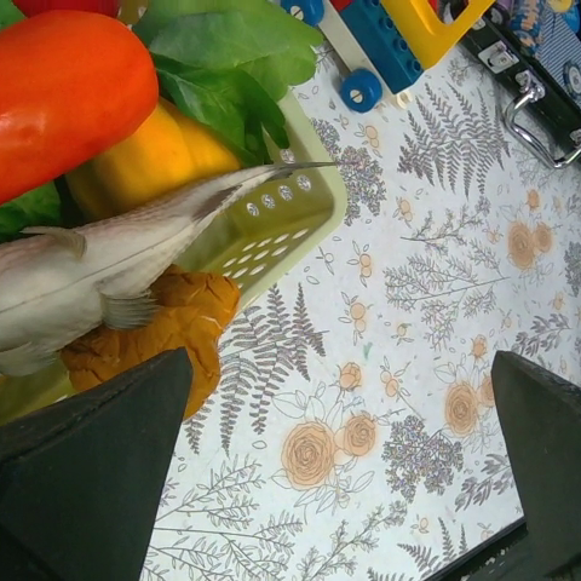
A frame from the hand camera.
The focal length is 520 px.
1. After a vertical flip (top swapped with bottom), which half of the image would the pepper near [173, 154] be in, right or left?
Left
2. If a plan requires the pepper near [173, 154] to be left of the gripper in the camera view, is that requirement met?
Yes
